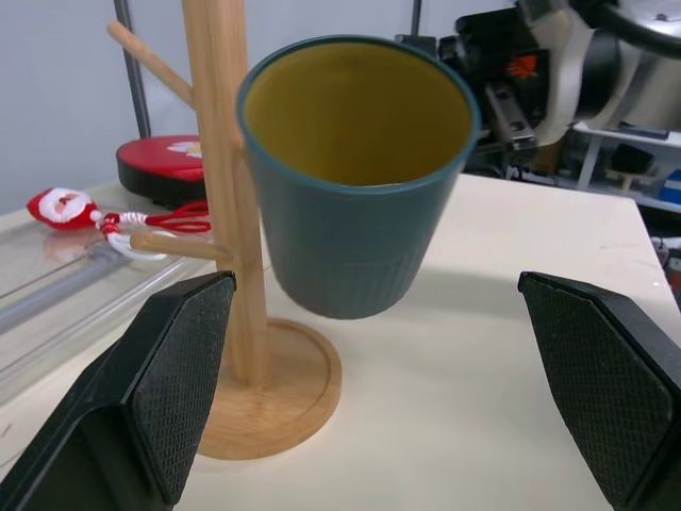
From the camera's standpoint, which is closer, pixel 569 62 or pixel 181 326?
pixel 181 326

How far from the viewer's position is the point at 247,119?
15.1 cm

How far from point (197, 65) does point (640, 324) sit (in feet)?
0.646

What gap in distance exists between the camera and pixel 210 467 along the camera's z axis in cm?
24.3

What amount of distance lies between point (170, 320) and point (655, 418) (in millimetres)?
77

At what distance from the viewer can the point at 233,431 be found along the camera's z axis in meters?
0.253

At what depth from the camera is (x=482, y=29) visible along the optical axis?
211 mm

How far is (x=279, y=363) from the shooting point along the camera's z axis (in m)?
0.302

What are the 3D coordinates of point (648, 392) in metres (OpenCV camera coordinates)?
(0.046, 0.020, 0.062)

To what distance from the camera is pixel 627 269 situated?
1.526 feet

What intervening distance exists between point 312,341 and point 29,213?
18.06 inches

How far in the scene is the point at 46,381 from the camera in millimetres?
296

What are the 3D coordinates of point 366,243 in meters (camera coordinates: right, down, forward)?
(0.009, -0.005, 0.155)

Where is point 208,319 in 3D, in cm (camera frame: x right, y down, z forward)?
(-2.6, 1.3, 8.3)

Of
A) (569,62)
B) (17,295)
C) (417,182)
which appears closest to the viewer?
(417,182)

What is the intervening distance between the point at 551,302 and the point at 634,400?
2.7 cm

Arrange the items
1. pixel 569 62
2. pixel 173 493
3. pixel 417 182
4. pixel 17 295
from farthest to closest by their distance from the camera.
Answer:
pixel 17 295 > pixel 569 62 > pixel 417 182 > pixel 173 493

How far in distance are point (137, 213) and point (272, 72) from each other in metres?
0.403

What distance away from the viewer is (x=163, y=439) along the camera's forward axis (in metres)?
0.064

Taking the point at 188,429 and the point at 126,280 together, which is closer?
the point at 188,429

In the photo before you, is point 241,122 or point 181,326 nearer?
point 181,326

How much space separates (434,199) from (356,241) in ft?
0.103

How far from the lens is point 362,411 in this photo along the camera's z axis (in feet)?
0.922
